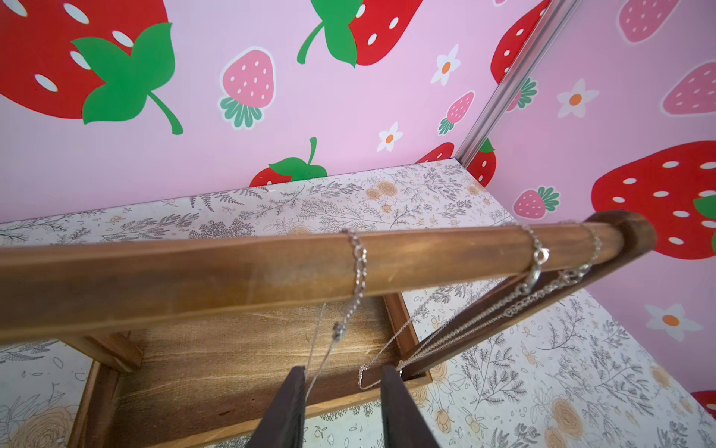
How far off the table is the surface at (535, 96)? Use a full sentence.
Measured up from the table, the surface at (535, 96) is at 164mm.
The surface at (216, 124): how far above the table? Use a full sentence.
Relative to the table, the height of the surface at (216, 124) is 80mm.
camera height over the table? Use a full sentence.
The lens's height over the table is 291mm.
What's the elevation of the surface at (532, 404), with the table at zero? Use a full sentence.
Measured up from the table, the surface at (532, 404) is at 0mm.
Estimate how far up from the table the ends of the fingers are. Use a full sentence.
The tool tip's height over the table is 188mm.
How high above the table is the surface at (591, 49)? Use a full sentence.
Relative to the table, the height of the surface at (591, 49) is 255mm.
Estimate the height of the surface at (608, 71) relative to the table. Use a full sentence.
Measured up from the table, the surface at (608, 71) is at 242mm.
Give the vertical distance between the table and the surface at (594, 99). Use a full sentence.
Relative to the table, the height of the surface at (594, 99) is 205mm.
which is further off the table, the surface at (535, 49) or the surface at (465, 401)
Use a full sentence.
Of the surface at (535, 49) and the surface at (465, 401), the surface at (535, 49) is higher.
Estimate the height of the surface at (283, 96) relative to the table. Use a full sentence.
The surface at (283, 96) is 117mm above the table.
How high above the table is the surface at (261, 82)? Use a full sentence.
The surface at (261, 82) is 132mm above the table.
